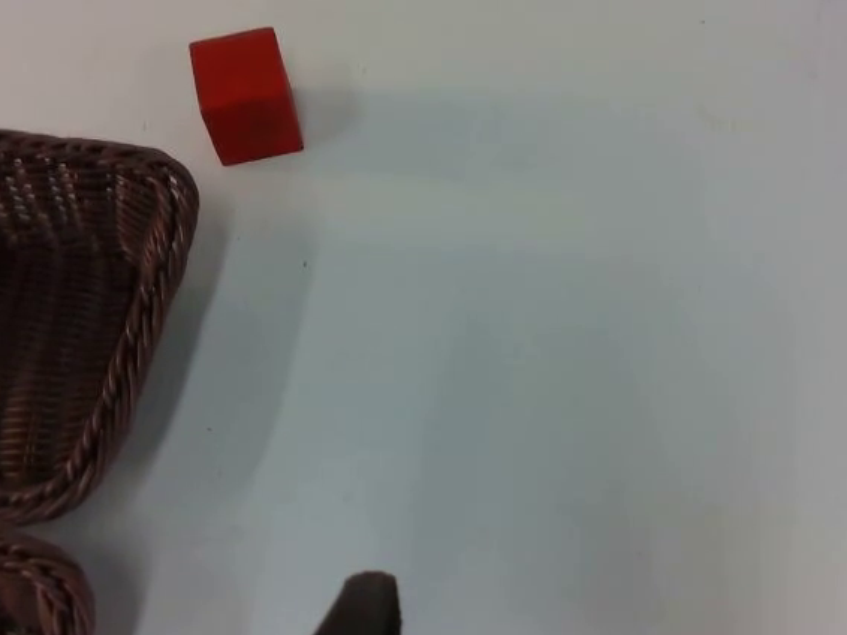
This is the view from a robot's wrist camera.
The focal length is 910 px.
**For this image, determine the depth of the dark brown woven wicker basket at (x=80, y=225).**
486 mm.

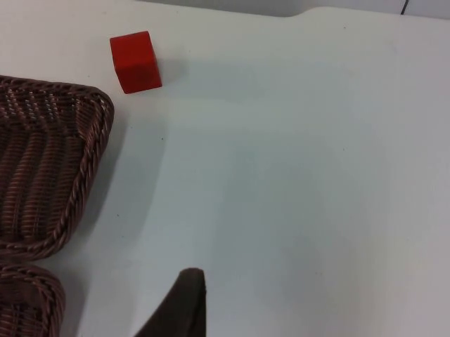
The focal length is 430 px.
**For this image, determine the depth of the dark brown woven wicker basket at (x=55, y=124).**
501 mm.

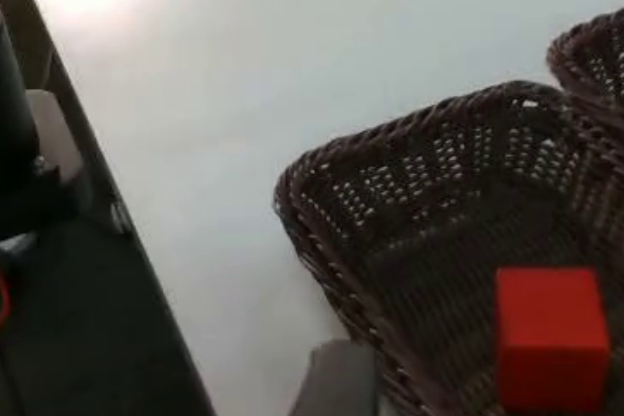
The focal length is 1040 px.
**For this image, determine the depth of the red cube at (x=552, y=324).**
500 mm.

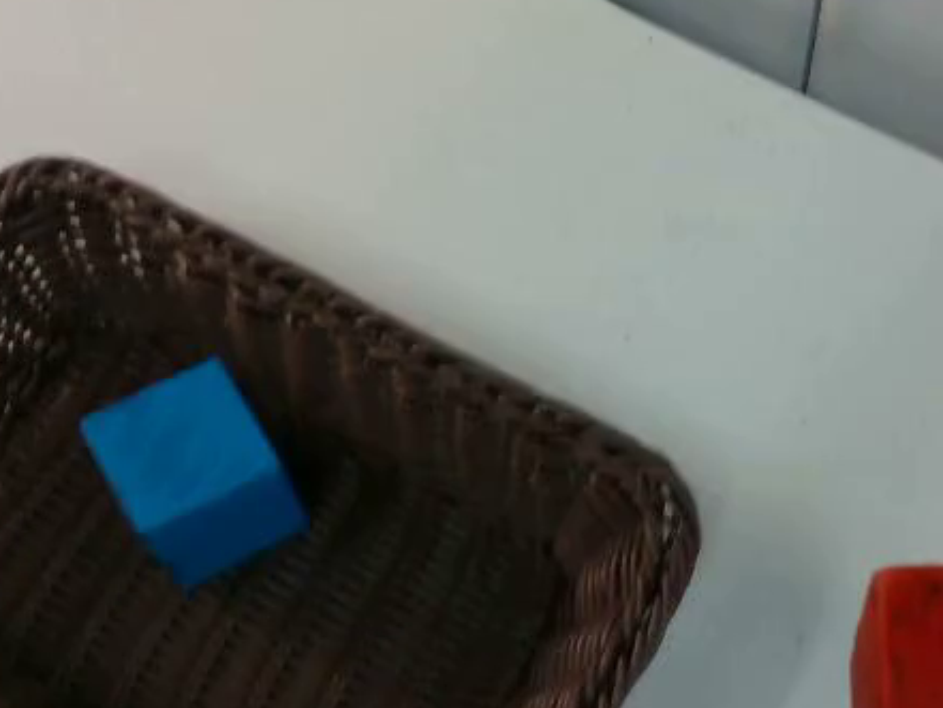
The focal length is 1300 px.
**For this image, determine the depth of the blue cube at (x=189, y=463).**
429 mm.

